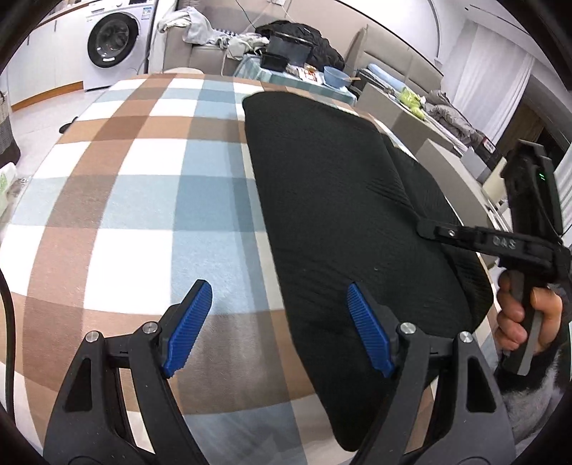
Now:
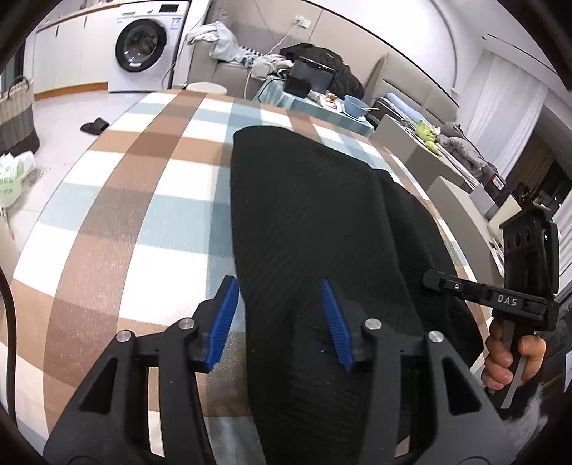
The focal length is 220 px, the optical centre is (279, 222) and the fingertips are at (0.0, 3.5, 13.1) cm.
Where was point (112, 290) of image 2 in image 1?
[79, 281]
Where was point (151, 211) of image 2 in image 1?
[115, 193]
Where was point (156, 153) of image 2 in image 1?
[122, 136]
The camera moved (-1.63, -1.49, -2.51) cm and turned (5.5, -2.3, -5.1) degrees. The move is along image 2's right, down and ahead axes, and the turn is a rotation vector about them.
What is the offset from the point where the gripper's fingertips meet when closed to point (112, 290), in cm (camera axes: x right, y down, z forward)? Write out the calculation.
In image 1: (79, 281)
Lens distortion: too large to triangulate
Depth ≈ 14.3 cm
Right of the camera ≈ -14.6 cm
Down from the camera ≈ 5.9 cm
From the fingertips = (right, down, depth) − fingertips = (-14.6, 5.9, 14.3) − (0.0, 3.5, 13.1) = (-14.6, 2.4, 1.2) cm
Is that point where the fingertips would close? no
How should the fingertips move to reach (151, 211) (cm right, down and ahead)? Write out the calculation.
In image 1: (115, 193)
Lens distortion: too large to triangulate
Depth ≈ 20.9 cm
Right of the camera ≈ -13.9 cm
Down from the camera ≈ -1.2 cm
From the fingertips = (right, down, depth) − fingertips = (-13.9, -1.2, 20.9) − (0.0, 3.5, 13.1) = (-13.9, -4.7, 7.8) cm
Is that point where the fingertips would close? no
